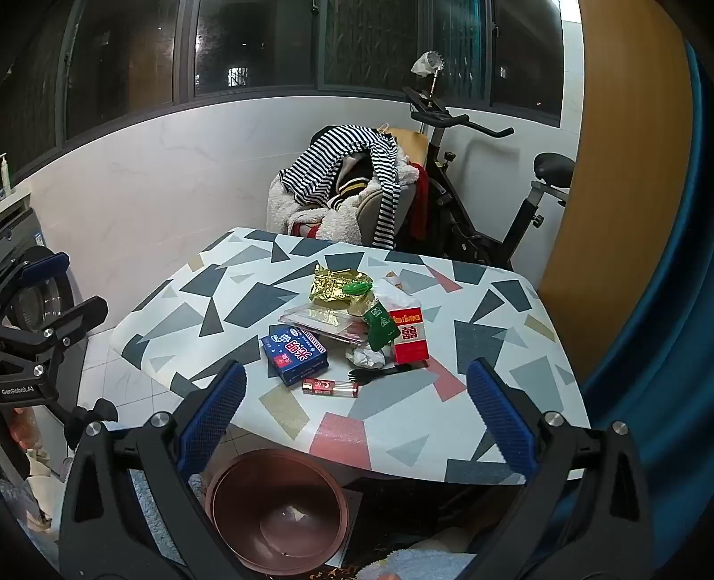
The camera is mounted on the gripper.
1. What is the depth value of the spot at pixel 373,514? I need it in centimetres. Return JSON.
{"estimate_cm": 54.0}
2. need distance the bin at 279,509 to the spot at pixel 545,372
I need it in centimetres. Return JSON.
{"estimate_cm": 67.5}
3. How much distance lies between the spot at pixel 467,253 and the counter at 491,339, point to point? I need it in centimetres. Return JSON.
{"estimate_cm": 75.7}
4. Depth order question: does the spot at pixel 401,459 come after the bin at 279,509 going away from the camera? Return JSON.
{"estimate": false}
